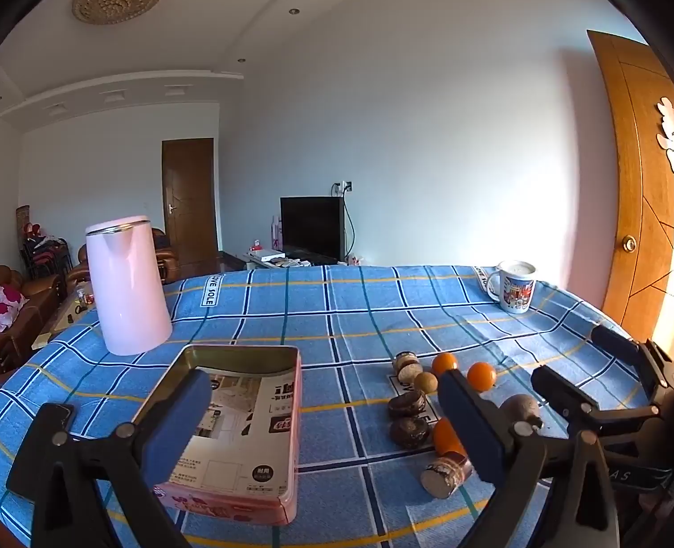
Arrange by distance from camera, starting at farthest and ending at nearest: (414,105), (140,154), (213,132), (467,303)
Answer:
(213,132)
(140,154)
(414,105)
(467,303)

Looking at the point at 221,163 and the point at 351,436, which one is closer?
the point at 351,436

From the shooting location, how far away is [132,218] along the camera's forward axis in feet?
1.04

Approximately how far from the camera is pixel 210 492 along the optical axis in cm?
11.9

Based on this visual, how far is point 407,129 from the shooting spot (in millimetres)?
1402

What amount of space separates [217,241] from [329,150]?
10.056ft

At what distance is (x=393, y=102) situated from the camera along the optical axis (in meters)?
1.42

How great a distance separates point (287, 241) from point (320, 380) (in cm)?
205.6

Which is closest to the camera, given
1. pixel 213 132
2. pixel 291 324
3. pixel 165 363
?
pixel 165 363

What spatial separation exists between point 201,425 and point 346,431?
0.15 meters

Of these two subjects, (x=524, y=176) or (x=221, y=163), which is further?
(x=221, y=163)

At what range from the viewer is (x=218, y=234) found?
4.26m

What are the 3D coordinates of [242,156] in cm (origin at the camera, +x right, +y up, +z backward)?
(-121.4, 155.2, -318.0)

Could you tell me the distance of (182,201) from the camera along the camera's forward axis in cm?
370.1

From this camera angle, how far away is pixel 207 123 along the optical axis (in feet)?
11.83

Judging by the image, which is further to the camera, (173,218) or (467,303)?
(173,218)

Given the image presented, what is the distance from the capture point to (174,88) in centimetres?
267.4

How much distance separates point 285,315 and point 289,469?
345 mm

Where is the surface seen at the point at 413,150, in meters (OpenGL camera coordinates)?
(0.444, 0.713, -1.414)

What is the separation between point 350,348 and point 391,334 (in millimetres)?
83

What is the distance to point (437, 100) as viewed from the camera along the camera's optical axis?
1202mm

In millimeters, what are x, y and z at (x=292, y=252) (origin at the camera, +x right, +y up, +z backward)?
(-366, 184, -2251)

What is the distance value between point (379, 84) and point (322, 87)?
2.036ft
